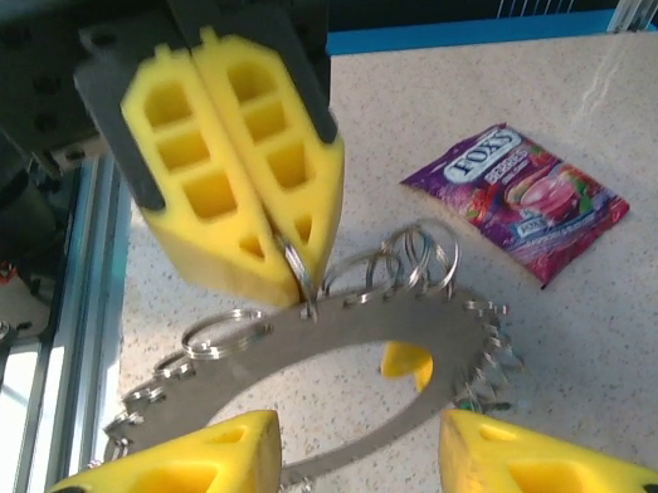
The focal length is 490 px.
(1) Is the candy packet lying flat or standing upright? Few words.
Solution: lying flat
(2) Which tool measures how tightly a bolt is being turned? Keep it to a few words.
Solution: a torque wrench
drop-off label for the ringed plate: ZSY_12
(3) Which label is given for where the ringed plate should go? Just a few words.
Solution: ZSY_12
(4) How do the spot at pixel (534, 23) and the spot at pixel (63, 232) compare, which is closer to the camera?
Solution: the spot at pixel (63, 232)
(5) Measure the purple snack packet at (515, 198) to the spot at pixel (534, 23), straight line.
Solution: 397 mm
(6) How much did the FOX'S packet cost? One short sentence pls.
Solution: The photo doesn't show what it cost, so I can't tell.
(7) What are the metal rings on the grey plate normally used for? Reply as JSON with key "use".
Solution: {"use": "holding things together, such as keys or tags"}
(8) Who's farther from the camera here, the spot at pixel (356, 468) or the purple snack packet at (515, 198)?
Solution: the purple snack packet at (515, 198)
